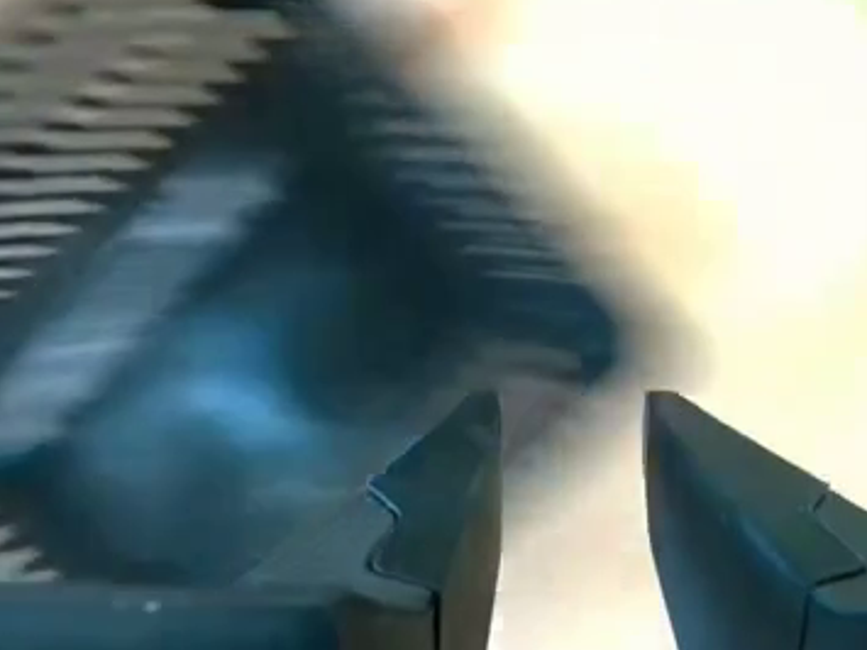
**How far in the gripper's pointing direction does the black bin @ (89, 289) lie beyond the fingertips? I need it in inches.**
That'd be 2.5 in.

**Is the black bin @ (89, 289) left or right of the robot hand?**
Left, as far as I can tell.

